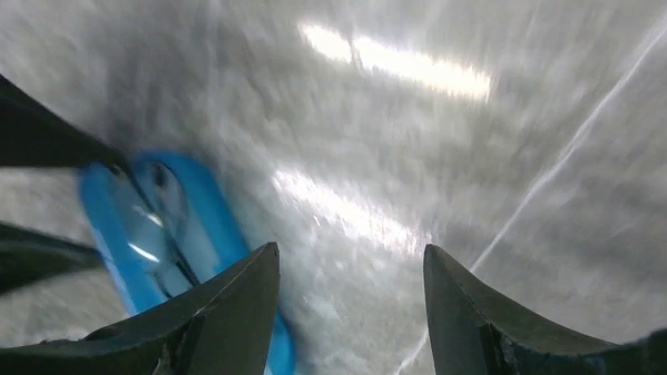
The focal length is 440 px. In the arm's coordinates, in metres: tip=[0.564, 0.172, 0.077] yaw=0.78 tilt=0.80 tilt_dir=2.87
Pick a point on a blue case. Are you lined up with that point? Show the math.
Blue case: pixel (189, 217)
Going straight down, the gripper lands at: (412, 218)
Gap right in the image ~ -0.116 m
Gap up in the image ~ -0.008 m
Image right, in the arm's axes = (cos(yaw), sin(yaw)) = (cos(0.78), sin(0.78)) = (0.711, 0.703)
Image up, in the arm's axes = (-sin(yaw), cos(yaw)) = (-0.703, 0.711)
Move = gap right * image right + gap up * image up = -0.116 * (0.711, 0.703) + (-0.008) * (-0.703, 0.711) = (-0.077, -0.087) m
Goal = tip + move = (0.564, 0.172) + (-0.077, -0.087) = (0.487, 0.085) m
Length of the move = sqrt((-0.077)**2 + (-0.087)**2) = 0.116 m
Lined up (within 0.02 m)? 0.116 >= 0.02, so no
